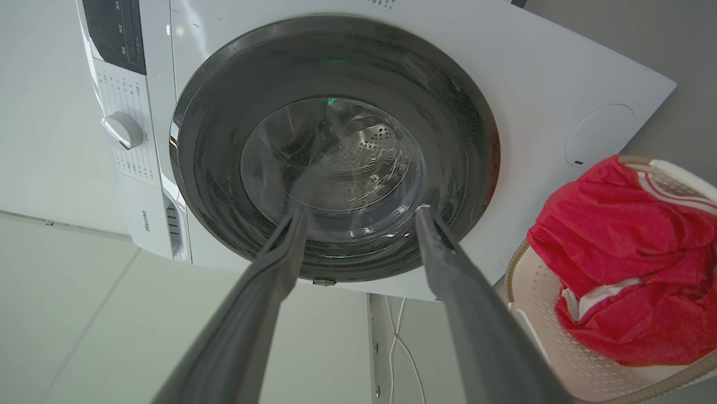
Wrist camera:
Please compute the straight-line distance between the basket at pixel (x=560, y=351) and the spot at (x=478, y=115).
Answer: 38.7 cm
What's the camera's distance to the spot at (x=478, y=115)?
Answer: 35.2 cm
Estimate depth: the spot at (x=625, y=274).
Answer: 39.0 cm
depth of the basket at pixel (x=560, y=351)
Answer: 41.3 cm
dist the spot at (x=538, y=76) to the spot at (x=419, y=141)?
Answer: 19.0 cm
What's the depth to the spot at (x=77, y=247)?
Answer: 129.6 cm
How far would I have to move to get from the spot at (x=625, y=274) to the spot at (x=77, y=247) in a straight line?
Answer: 198.7 cm
